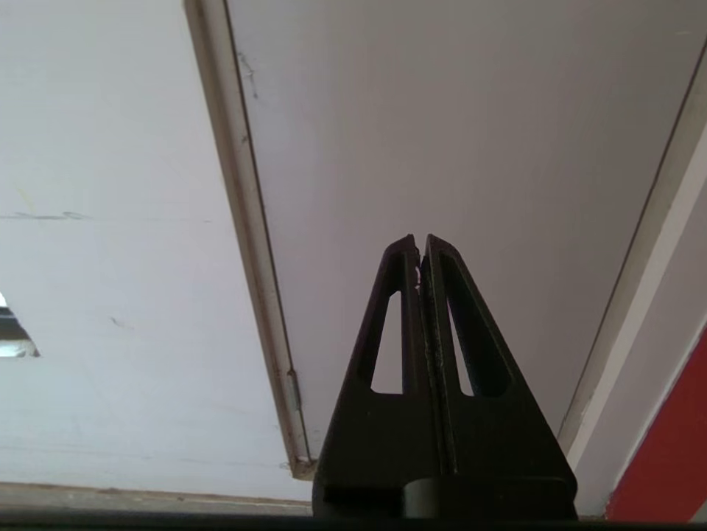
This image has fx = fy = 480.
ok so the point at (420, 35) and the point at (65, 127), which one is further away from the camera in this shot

the point at (65, 127)

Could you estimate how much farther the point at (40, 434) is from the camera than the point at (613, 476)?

15.1 cm

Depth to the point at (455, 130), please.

58.7 cm

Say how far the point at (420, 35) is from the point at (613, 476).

89.9 cm

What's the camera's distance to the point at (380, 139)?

60.4 cm

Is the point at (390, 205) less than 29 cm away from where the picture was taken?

no

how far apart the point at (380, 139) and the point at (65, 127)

39.1 cm

